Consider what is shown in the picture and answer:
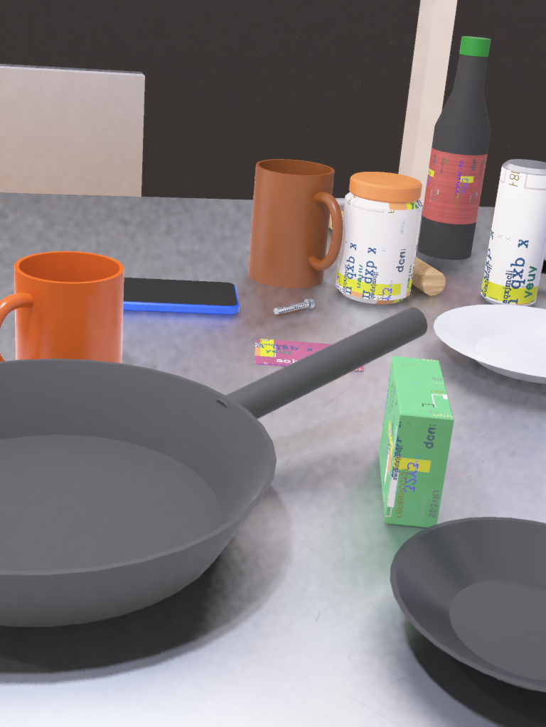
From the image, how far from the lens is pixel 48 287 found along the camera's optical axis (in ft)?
2.163

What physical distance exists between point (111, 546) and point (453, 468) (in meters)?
0.235

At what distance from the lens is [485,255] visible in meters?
1.127

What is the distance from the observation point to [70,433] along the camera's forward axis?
2.080ft

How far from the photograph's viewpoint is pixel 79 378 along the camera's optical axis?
63.9 cm

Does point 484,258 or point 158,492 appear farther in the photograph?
point 484,258

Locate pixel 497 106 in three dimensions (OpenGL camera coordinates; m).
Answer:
(0.879, 1.007, -3.923)

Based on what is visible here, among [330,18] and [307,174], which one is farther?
[330,18]

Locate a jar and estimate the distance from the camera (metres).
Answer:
[379,237], 0.907 metres

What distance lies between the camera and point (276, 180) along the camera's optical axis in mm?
926

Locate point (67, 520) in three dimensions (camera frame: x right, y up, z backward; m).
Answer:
(-0.111, -0.085, -0.541)

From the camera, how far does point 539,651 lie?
46.9 cm

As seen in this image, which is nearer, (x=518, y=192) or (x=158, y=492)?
(x=158, y=492)

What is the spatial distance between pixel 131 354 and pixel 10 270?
0.762ft

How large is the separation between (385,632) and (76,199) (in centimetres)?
86.0

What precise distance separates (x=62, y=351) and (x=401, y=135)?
3.380m

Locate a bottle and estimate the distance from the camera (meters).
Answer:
(458, 160), 1.059 meters

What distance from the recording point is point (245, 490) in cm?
54.6

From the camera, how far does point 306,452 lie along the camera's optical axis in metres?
0.646
